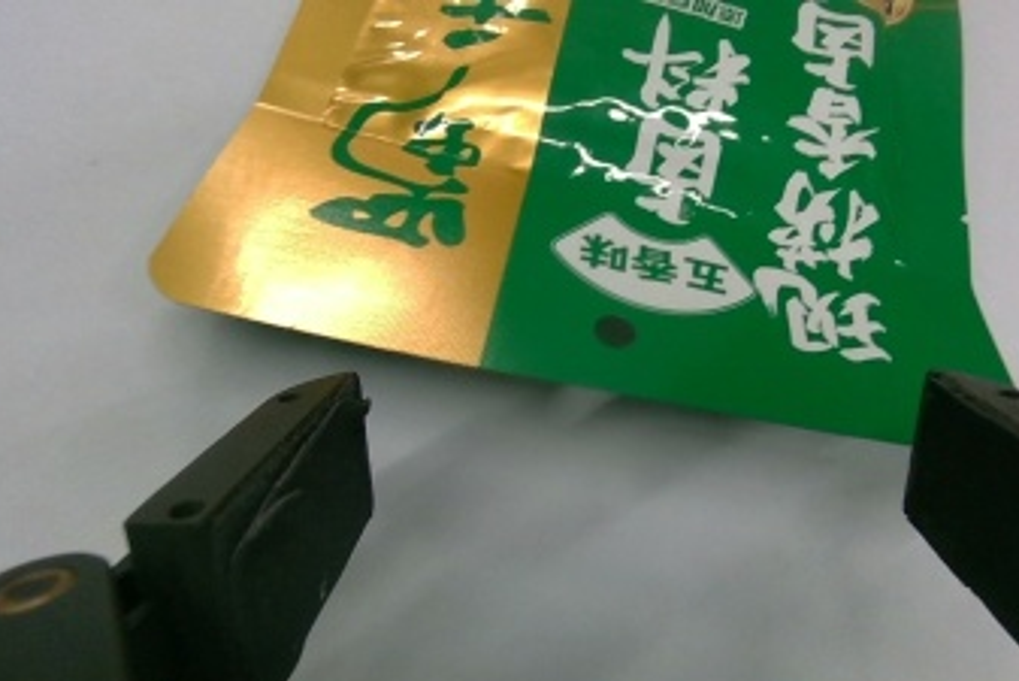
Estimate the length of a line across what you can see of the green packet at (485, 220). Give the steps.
True span ~ 17.0 cm
Opposite edges: (179, 220), (963, 220)
Span in pixels = 963 - 179 = 784 px
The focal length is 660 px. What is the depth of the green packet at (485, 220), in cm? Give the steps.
Depth = focal length * true span / span in pixels = 660 * 17.0 / 784 = 14.3 cm
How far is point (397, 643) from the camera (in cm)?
11.6
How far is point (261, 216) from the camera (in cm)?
12.4
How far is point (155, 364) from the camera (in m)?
0.123
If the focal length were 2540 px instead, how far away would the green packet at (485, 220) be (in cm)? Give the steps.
Depth = focal length * true span / span in pixels = 2540 * 17.0 / 784 = 55.1 cm
